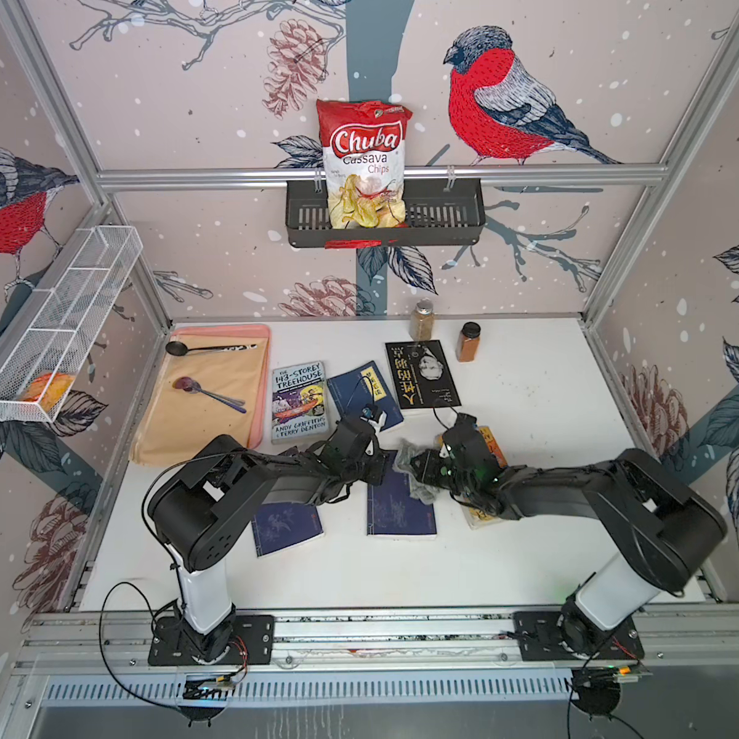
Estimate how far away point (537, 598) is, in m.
0.799
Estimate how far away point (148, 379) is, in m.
1.177
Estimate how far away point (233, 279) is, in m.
1.191
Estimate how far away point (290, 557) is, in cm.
83.8
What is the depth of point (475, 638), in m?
0.760
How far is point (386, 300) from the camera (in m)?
1.248
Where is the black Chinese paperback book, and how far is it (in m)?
(422, 377), 1.085 m
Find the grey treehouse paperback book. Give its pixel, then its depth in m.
(298, 391), 1.047 m
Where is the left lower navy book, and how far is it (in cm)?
(277, 528), 86.3 cm
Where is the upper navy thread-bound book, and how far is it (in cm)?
(352, 390), 107.7 cm
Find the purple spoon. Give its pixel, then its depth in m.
(185, 383), 1.091 m
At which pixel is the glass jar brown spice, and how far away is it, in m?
(422, 324), 1.126 m
